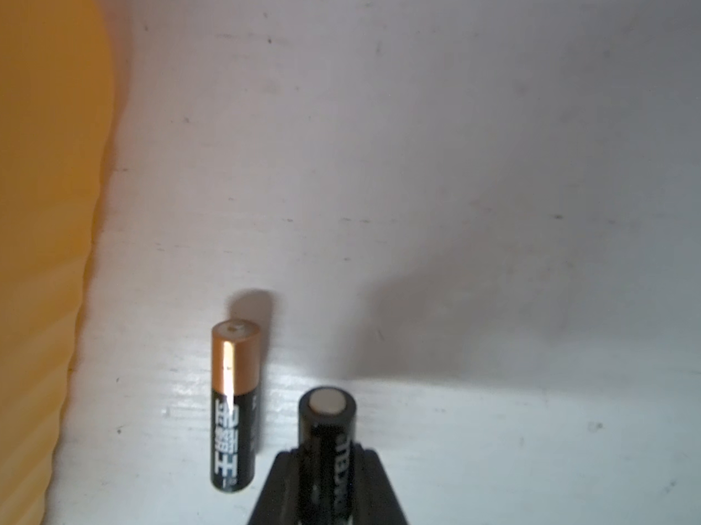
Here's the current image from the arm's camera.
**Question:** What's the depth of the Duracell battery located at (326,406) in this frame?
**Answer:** 8.4 centimeters.

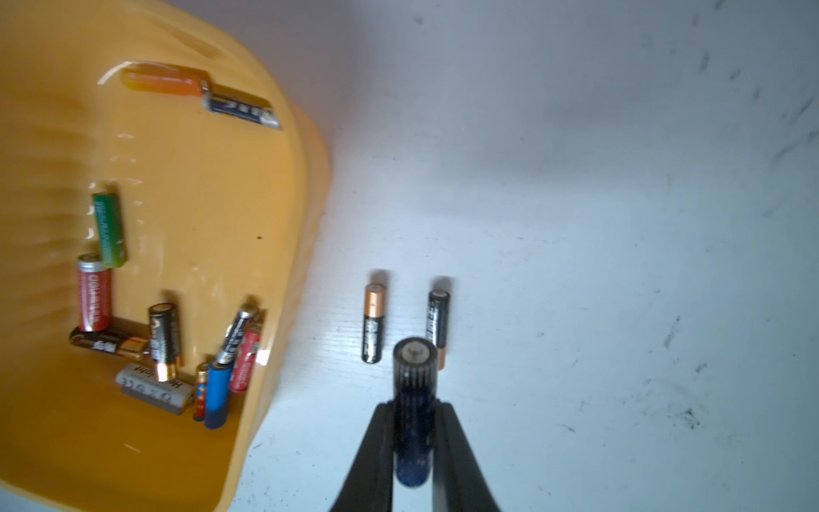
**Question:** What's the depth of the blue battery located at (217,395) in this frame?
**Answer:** 19.2 centimeters.

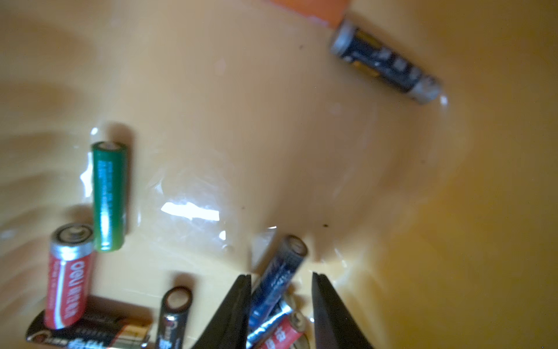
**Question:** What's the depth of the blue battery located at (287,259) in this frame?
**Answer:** 8.8 centimeters.

